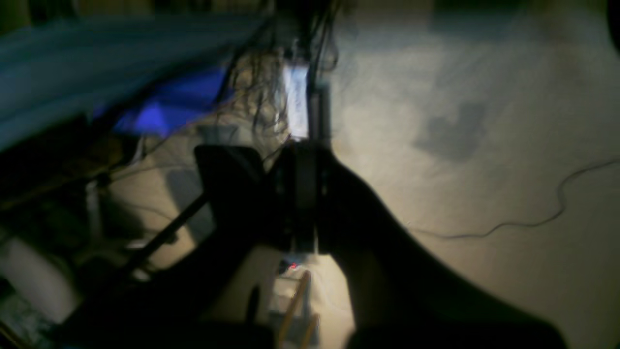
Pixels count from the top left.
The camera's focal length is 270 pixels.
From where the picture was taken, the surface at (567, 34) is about 9 in away.
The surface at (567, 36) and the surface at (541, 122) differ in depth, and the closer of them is the surface at (567, 36).
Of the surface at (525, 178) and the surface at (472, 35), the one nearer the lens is the surface at (472, 35).
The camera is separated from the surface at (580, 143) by 10 in.
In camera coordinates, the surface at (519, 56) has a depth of 9 in.
